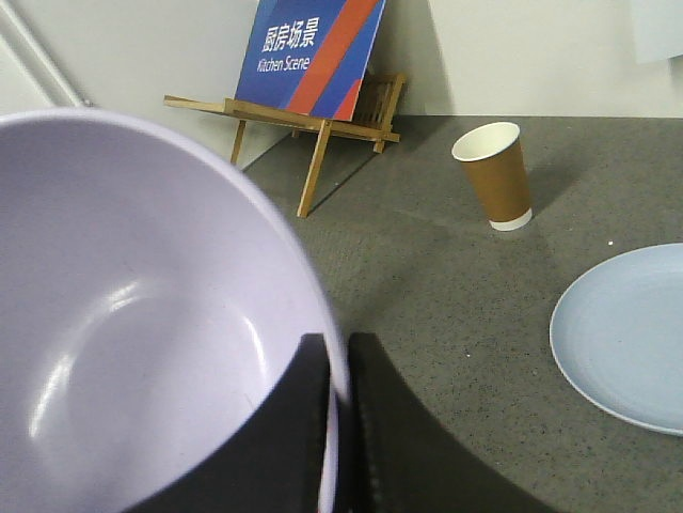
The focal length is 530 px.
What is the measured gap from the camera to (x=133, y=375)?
0.567 ft

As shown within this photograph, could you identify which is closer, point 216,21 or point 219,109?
point 219,109

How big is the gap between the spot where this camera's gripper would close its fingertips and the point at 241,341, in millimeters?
59

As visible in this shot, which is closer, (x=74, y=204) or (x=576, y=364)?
(x=74, y=204)

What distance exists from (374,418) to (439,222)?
2.517 feet

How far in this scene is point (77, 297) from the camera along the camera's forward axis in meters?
0.174

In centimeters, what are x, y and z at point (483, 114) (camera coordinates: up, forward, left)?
(25.1, 106.6, -28.6)

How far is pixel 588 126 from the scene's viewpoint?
867mm

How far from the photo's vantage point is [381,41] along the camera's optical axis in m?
1.134

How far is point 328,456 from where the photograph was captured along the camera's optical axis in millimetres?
101

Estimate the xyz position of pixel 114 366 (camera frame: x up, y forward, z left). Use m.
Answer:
(-0.042, 0.174, 0.075)

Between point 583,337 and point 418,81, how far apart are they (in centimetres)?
75.3

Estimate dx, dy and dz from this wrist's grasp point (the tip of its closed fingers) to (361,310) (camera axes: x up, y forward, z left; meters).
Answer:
(-0.071, 0.623, -0.027)

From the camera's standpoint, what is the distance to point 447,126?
110.1cm

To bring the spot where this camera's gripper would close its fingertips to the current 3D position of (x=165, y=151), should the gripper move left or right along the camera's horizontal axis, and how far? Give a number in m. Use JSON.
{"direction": "left", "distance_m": 0.044}

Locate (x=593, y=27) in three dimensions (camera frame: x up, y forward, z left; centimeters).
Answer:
(31.4, 78.6, -37.2)

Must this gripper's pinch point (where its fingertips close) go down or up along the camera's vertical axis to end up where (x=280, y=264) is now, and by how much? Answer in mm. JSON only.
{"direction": "up", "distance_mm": 23}

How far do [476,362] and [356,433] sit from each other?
0.522 m

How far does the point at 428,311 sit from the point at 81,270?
554mm

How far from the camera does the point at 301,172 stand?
125.2 centimetres

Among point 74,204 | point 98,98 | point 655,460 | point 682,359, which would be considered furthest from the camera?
point 98,98

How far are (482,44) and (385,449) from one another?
3.264 feet

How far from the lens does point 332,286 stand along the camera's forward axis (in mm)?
797

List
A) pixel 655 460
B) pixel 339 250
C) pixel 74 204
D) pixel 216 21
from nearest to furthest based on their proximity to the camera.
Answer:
pixel 74 204 → pixel 655 460 → pixel 339 250 → pixel 216 21

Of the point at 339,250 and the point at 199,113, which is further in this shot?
the point at 199,113

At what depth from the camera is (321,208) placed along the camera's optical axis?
105.1 cm

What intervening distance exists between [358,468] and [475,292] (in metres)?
0.610
